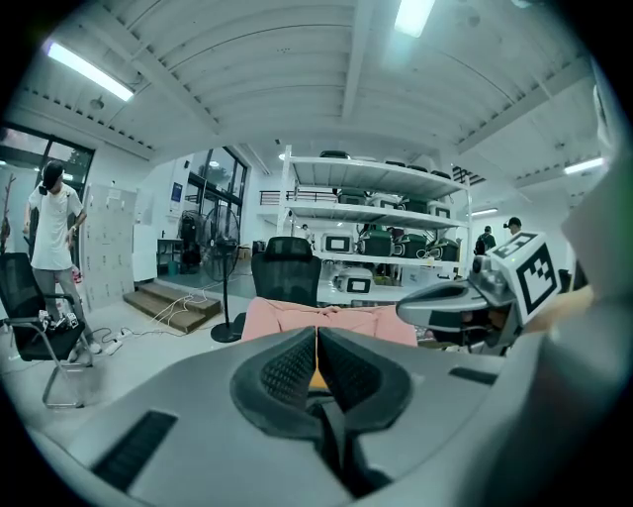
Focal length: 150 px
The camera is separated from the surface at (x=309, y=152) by 5.7m.
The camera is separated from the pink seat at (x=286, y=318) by 0.5m.
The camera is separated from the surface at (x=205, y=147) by 1.9m.
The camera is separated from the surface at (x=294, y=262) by 1.1m.
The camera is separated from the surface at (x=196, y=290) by 2.0m.
